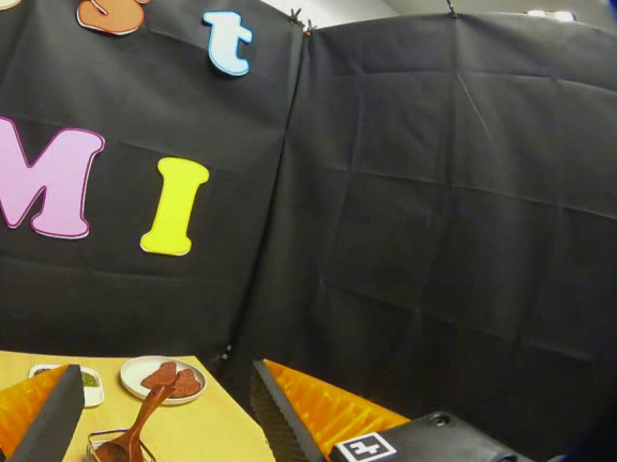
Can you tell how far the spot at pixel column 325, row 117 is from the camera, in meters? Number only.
1.116
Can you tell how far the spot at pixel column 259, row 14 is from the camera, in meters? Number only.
1.061
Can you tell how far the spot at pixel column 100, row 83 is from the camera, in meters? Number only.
0.703
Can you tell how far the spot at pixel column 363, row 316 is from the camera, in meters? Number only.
0.943
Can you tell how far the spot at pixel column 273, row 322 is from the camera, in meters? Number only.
1.080
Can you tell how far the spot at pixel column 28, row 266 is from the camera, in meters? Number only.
0.633
